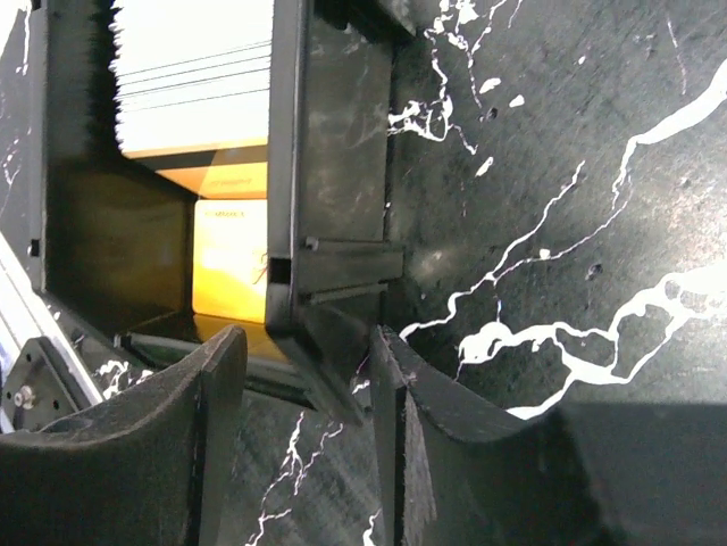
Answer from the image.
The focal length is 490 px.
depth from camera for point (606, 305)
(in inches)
Looks like 6 inches.

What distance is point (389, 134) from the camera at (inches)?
Its depth is about 8 inches.

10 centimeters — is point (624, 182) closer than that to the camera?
no

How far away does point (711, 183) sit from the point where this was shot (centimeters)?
15 centimeters, roughly.

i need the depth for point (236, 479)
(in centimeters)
Somewhere near 24 centimeters.

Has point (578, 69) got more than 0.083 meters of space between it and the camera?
yes

